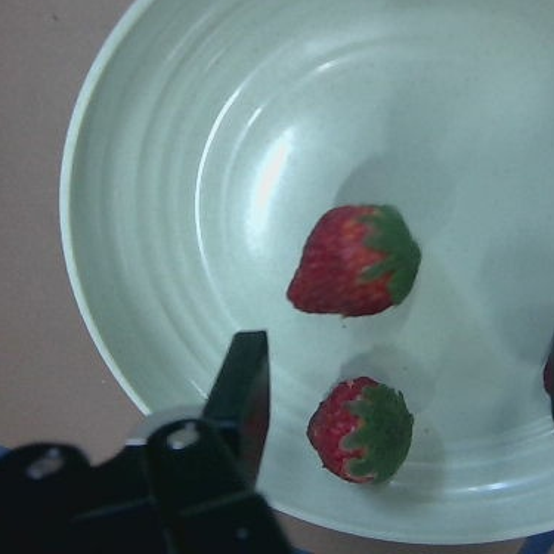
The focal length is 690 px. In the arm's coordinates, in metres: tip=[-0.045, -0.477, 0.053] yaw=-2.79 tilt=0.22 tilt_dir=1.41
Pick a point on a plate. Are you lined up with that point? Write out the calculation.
Plate: at (476, 55)
Going straight down, the gripper lands at: (421, 269)
Gap right in the image ≈ 0.013 m
Gap up in the image ≈ 0.061 m
Image right, in the arm's axes = (cos(yaw), sin(yaw)) = (cos(-2.79), sin(-2.79)) = (-0.939, -0.344)
Image up, in the arm's axes = (-sin(yaw), cos(yaw)) = (0.344, -0.939)
Move = gap right × image right + gap up × image up = 0.013 × (-0.939, -0.344) + 0.061 × (0.344, -0.939) = (0.009, -0.062) m
Target = tip + move = (-0.045, -0.477) + (0.009, -0.062) = (-0.036, -0.539) m
Distance to move = √(0.009² + (-0.062)²) = 0.063 m
Lined up (within 0.02 m)? 0.063 ≥ 0.02, so no
